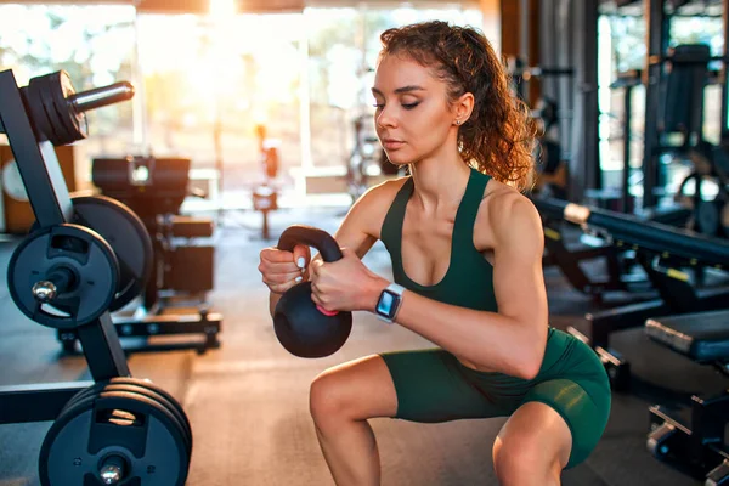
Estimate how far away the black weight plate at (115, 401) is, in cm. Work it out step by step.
Edge pixels: (57, 420), (187, 417)
Real size ≈ 28.3 cm
Apparent size = √((187 - 57)² + (420 - 417)²) = 130 px
Focal length ≈ 700 px
Distance = focal length · real size / apparent size = 700 · 28.3 / 130 = 152.4 cm
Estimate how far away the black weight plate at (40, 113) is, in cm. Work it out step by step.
Edge pixels: (36, 77), (41, 141)
Real size ≈ 13.8 cm
Apparent size = √((41 - 36)² + (141 - 77)²) = 64 px
Distance = focal length · real size / apparent size = 700 · 13.8 / 64 = 150.9 cm
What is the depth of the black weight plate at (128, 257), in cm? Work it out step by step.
Edge pixels: (73, 196), (120, 309)
Real size ≈ 34.9 cm
Apparent size = √((120 - 73)² + (309 - 196)²) = 122 px
Distance = focal length · real size / apparent size = 700 · 34.9 / 122 = 200.2 cm
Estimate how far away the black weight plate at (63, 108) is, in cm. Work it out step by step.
Edge pixels: (45, 74), (70, 143)
Real size ≈ 15.9 cm
Apparent size = √((70 - 45)² + (143 - 74)²) = 73 px
Distance = focal length · real size / apparent size = 700 · 15.9 / 73 = 152.5 cm
